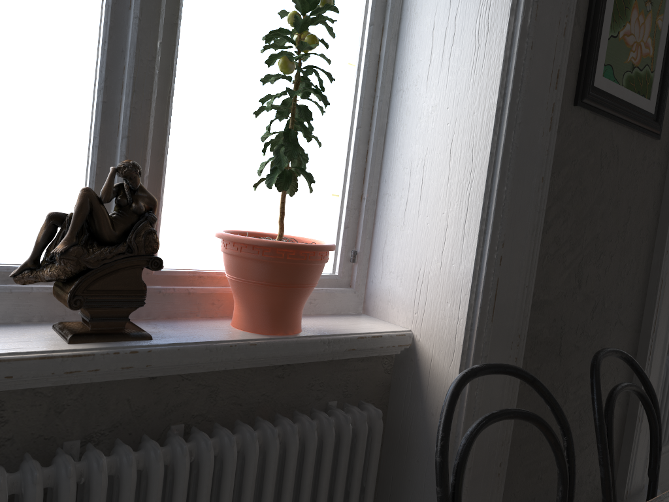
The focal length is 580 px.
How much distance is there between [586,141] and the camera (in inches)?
62.8

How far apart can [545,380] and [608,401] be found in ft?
0.75

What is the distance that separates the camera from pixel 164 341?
1.09 m

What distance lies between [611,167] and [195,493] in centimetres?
141

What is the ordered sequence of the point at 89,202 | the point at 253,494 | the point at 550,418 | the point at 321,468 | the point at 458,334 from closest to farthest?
the point at 89,202
the point at 253,494
the point at 321,468
the point at 458,334
the point at 550,418

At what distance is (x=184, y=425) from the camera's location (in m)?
1.17

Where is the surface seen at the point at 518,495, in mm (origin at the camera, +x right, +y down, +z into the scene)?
(445, 683, 1619)

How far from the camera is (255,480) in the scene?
1.17 metres

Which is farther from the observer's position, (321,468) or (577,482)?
(577,482)

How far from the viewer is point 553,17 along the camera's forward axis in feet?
4.50

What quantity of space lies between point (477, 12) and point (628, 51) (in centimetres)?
56

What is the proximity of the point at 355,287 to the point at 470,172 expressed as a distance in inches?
18.5

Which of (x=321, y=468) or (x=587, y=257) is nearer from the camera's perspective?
(x=321, y=468)

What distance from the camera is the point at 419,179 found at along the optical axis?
1.50 metres

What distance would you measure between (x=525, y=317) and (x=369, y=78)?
2.49ft

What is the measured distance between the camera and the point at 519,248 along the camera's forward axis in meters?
1.41

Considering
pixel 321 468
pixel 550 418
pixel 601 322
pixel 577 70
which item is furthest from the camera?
pixel 601 322

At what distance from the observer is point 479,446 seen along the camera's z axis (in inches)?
55.8

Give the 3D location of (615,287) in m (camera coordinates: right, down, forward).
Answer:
(0.81, 0.11, 1.83)

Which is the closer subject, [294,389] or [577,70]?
[294,389]

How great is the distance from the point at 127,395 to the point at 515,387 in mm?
921

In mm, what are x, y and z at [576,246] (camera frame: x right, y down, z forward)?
(615, -14, 1638)

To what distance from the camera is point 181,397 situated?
3.79 ft
